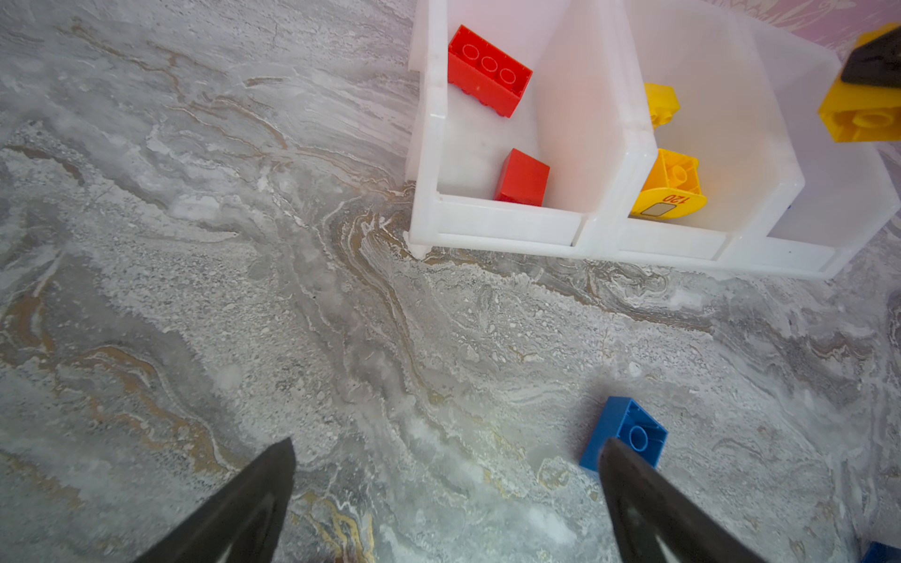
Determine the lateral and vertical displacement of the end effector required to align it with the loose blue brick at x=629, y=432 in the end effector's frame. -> 112 mm to the right; 77 mm down
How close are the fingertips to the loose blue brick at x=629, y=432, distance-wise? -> about 153 mm
